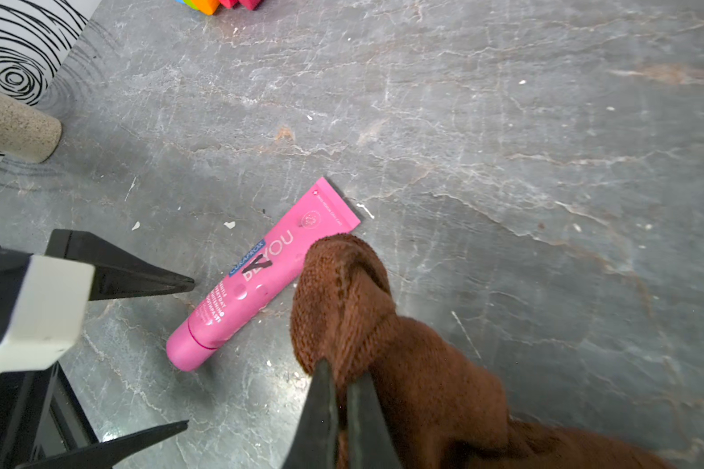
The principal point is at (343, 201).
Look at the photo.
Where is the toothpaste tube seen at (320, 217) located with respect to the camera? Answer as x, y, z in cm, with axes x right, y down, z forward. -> (-1.4, 1.1, 20.5)
